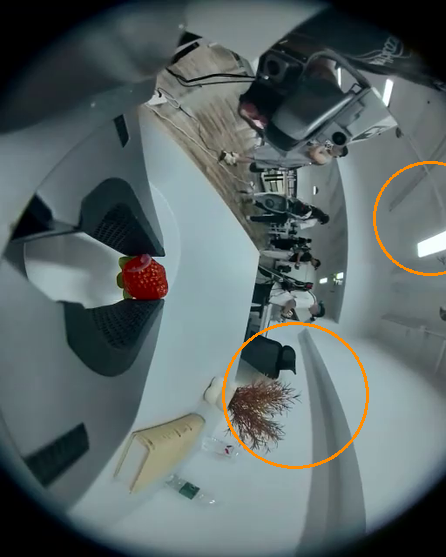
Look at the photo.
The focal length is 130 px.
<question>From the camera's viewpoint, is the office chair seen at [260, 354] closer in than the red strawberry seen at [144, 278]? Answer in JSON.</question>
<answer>{"value": false}</answer>
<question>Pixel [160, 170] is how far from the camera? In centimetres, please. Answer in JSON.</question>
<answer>{"value_cm": 12.6}</answer>
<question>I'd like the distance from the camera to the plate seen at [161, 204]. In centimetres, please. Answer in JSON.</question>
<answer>{"value_cm": 13.2}</answer>
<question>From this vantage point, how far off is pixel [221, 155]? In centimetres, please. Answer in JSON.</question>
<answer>{"value_cm": 136.4}</answer>
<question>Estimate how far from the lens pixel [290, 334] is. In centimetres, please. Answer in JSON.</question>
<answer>{"value_cm": 222.1}</answer>
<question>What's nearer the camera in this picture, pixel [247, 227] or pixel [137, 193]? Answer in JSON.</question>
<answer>{"value": "pixel [137, 193]"}</answer>
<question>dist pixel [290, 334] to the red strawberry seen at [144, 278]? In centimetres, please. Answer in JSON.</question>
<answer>{"value_cm": 271.0}</answer>
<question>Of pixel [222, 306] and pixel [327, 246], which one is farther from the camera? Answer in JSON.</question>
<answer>{"value": "pixel [327, 246]"}</answer>
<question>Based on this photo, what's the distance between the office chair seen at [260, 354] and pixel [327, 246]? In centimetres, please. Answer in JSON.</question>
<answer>{"value_cm": 440.6}</answer>
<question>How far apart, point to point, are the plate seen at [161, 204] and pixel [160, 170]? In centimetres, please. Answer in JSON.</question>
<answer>{"value_cm": 4.8}</answer>
